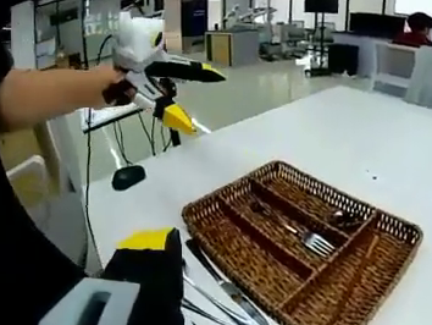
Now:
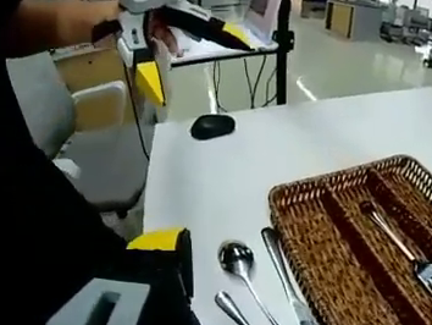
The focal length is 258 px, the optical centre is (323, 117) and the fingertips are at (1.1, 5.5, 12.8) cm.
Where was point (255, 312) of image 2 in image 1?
[200, 299]
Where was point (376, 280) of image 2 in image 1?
[274, 254]
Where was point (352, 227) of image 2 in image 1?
[247, 223]
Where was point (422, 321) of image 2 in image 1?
[311, 270]
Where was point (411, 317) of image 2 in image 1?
[303, 270]
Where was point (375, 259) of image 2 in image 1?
[269, 240]
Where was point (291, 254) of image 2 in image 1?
[210, 252]
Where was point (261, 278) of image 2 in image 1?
[195, 274]
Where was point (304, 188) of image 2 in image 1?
[205, 204]
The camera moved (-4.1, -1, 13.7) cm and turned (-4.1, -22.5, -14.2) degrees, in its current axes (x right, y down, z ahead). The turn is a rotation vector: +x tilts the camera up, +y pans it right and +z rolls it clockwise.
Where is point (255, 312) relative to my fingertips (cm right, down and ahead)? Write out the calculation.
In image 1: (200, 299)
Lens distortion: too large to triangulate
Depth by eye ≈ 22.0 cm
Right of the camera ≈ -7.6 cm
Down from the camera ≈ 21.7 cm
Offset = (right, down, depth) − fingertips = (-7.6, 21.7, 22.0) − (1.1, 5.5, 12.8) = (-8.7, 16.2, 9.2) cm
Between the fingers? no
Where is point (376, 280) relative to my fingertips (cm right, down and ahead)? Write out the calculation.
In image 1: (274, 254)
Lens distortion: too large to triangulate
Depth by eye ≈ 25.5 cm
Right of the camera ≈ 6.2 cm
Down from the camera ≈ 19.1 cm
Offset = (right, down, depth) − fingertips = (6.2, 19.1, 25.5) − (1.1, 5.5, 12.8) = (5.1, 13.6, 12.7) cm
Between the fingers? no
